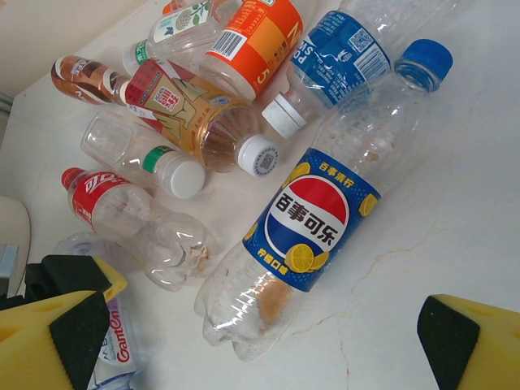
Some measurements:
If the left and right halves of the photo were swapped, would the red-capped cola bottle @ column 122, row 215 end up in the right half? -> yes
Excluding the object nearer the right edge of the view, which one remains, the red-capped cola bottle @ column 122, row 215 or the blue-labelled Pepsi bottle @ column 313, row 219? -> the red-capped cola bottle
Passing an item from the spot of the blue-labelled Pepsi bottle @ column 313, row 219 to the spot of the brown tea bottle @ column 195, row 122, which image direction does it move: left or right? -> left
